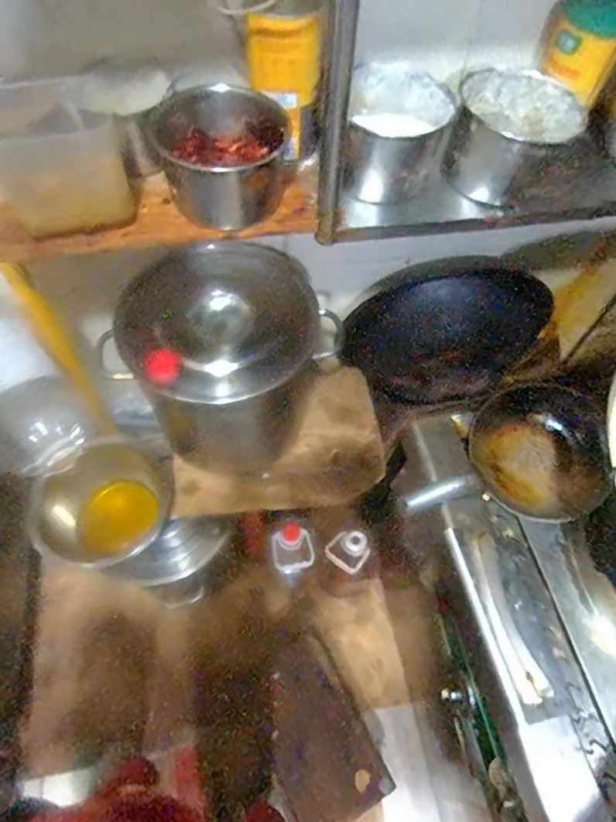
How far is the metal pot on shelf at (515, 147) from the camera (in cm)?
78.2
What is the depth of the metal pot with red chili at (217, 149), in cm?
71.5
